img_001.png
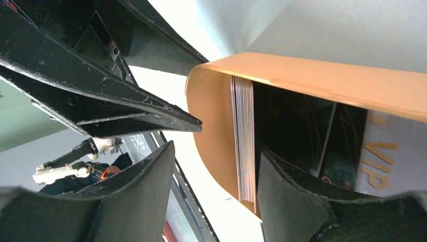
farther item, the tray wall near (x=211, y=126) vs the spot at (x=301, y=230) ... the tray wall near (x=211, y=126)
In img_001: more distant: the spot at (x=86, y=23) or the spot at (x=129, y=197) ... the spot at (x=86, y=23)
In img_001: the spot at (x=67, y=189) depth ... 109cm
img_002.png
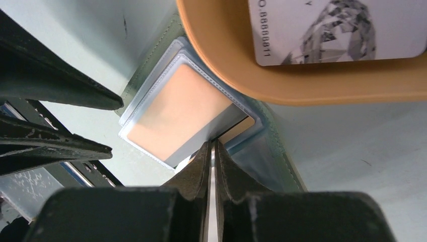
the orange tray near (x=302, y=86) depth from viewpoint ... 8cm
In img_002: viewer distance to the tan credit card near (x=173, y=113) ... 14cm
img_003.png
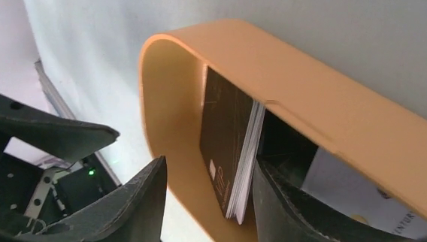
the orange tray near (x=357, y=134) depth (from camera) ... 9cm
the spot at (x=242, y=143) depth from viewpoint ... 15cm
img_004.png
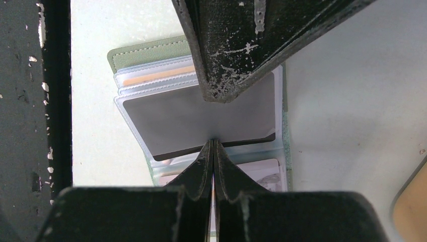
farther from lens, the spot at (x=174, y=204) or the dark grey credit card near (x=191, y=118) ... the dark grey credit card near (x=191, y=118)
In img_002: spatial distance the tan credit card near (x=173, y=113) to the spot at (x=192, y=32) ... 7cm
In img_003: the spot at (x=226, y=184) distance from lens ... 17cm
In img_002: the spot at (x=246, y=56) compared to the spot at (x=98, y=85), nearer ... the spot at (x=246, y=56)
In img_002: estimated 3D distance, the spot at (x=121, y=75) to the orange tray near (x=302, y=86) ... 14cm
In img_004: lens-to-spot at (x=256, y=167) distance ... 15cm
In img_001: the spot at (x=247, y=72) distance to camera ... 10cm
